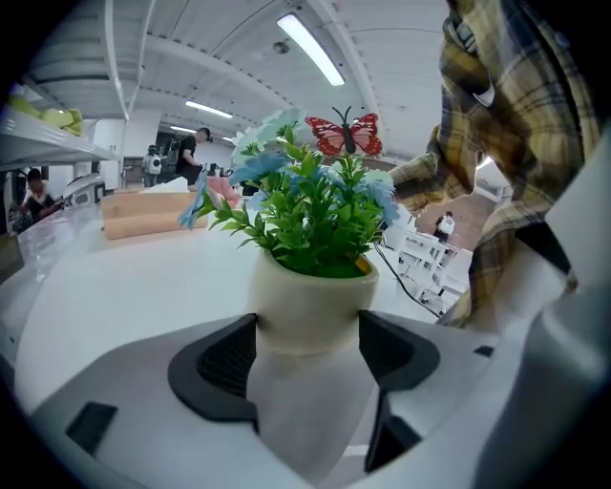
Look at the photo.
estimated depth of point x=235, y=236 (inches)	12
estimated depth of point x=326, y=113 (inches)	106
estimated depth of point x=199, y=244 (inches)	9
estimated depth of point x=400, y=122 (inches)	85
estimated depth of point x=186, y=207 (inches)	10
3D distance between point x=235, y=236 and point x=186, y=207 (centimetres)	12
